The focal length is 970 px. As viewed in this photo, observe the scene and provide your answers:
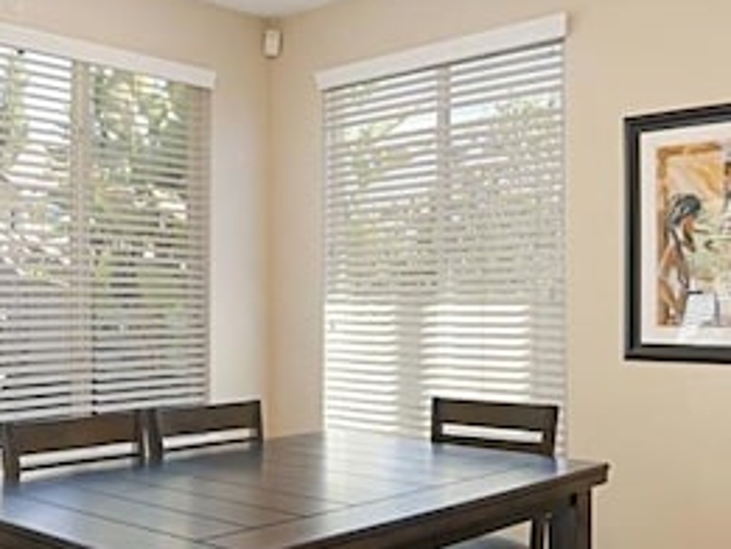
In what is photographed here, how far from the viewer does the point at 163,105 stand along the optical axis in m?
4.35

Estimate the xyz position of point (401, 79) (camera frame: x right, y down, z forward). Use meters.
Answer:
(0.15, -0.85, 4.35)

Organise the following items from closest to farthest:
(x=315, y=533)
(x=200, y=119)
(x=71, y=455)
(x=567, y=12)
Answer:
(x=315, y=533) → (x=71, y=455) → (x=567, y=12) → (x=200, y=119)

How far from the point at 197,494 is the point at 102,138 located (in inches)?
83.6

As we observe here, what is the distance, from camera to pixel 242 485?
2533mm

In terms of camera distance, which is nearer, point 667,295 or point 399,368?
point 667,295

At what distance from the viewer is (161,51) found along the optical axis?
4.31 meters

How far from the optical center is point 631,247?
11.9ft

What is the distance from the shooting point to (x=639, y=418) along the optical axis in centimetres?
359

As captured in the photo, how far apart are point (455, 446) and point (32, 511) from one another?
1.54 meters

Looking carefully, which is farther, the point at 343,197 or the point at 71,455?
the point at 343,197

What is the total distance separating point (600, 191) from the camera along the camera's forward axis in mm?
3717

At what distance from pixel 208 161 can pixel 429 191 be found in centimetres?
106

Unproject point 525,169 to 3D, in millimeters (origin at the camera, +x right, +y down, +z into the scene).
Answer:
(622, -412, 3959)

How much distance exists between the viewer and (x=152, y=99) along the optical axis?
4301 mm

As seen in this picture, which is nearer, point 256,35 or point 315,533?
point 315,533

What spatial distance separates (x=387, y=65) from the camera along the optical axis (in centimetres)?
434

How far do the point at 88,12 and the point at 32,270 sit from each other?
3.63ft

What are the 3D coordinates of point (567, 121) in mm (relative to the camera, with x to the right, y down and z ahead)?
(756, -576, 3819)

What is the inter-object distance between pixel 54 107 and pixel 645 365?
2485 millimetres

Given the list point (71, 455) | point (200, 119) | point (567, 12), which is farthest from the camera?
point (200, 119)

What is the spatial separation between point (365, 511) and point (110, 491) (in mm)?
677

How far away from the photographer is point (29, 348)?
12.3 feet
